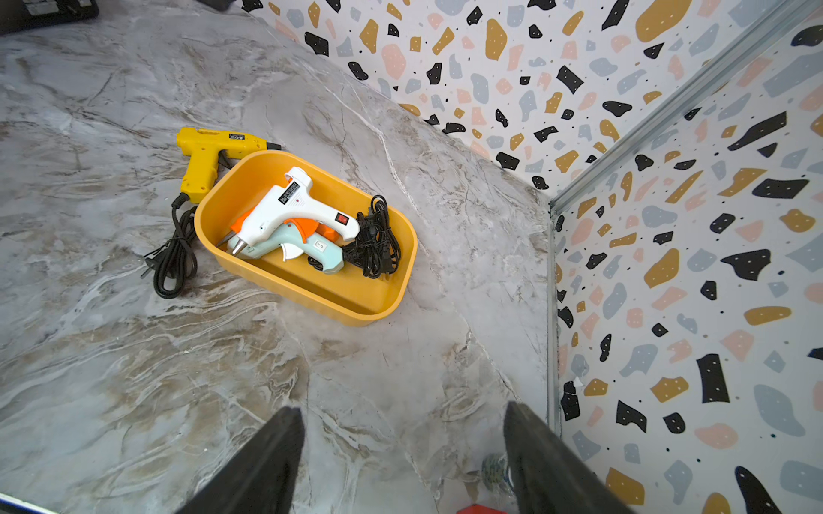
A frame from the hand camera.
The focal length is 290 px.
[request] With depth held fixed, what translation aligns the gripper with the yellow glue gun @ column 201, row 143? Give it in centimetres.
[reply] 27.9 to the left; 4.0 up
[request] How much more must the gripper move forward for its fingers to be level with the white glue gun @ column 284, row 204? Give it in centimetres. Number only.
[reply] 25.5
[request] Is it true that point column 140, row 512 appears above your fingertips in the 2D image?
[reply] no
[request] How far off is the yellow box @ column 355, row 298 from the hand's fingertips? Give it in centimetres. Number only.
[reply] 30.4
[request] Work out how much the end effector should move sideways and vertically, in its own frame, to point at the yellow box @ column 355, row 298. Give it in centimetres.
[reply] 7.0 to the left; 13.6 down
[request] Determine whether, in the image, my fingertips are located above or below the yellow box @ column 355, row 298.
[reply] below
